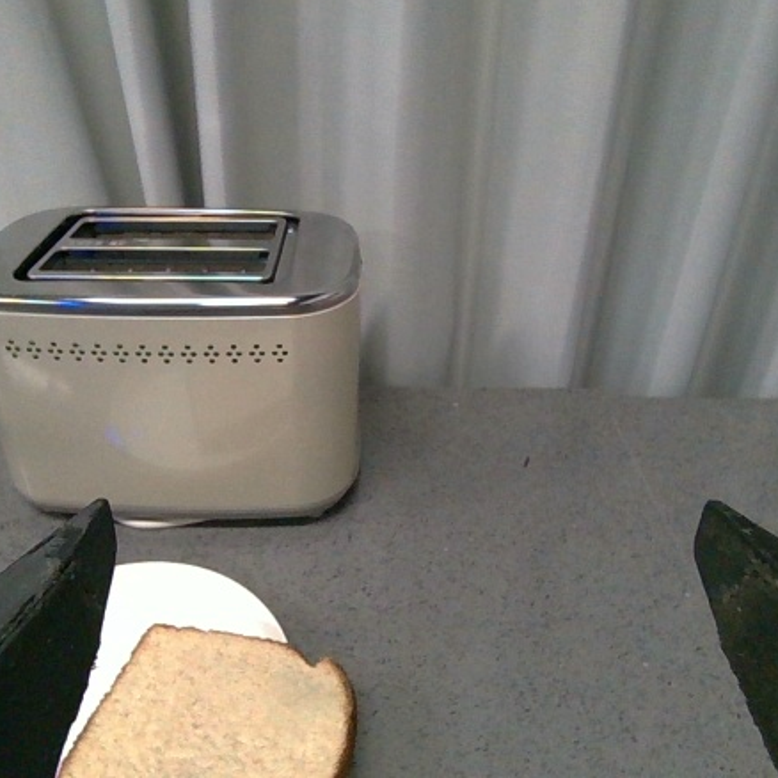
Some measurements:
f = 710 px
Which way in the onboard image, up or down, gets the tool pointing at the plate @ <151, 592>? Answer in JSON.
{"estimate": "down"}
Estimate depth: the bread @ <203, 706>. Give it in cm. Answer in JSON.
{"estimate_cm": 36.0}
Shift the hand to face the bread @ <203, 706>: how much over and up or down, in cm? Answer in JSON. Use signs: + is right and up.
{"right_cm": -7.5, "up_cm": -26.4}
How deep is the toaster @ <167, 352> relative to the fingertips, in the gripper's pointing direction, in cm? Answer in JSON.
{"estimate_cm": 28.7}
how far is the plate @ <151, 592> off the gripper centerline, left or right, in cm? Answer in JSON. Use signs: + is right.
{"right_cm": -12.1}
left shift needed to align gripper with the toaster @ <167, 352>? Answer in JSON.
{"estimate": true}
